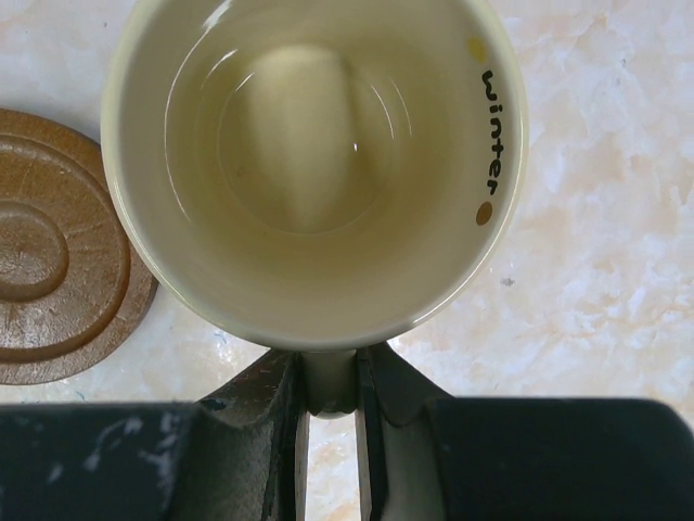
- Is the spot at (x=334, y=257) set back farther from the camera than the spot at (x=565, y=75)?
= nope
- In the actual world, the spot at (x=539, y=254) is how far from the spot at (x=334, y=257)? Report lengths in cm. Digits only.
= 12.4
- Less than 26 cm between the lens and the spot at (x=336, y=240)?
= yep
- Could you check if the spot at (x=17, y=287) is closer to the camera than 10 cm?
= nope
